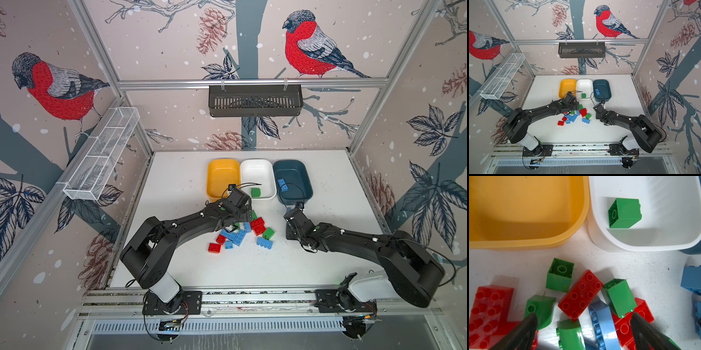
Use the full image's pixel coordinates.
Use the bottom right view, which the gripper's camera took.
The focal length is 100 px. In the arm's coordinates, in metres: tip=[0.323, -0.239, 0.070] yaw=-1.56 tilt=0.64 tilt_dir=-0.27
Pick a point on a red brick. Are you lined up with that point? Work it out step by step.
Red brick: pixel (580, 295)
Where the gripper would land if lowered vertically: (576, 304)
Offset right in the image ≈ 0.006 m
Offset up in the image ≈ 0.013 m
Image right, in the arm's axes = (cos(yaw), sin(yaw)) = (cos(-1.56), sin(-1.56)) = (0.011, -1.000)
Image up, in the arm's axes = (-sin(yaw), cos(yaw)) = (1.000, 0.011)
Move = offset right * image right + offset up * image up = 0.006 * (0.011, -1.000) + 0.013 * (1.000, 0.011) = (0.013, -0.006) m
Goal = tip + move = (0.323, -0.239) + (0.013, -0.006) = (0.336, -0.245) m
Length of the move = sqrt(0.013^2 + (-0.006)^2) = 0.014 m
Lined up (within 0.02 m)? 0.014 < 0.02, so yes
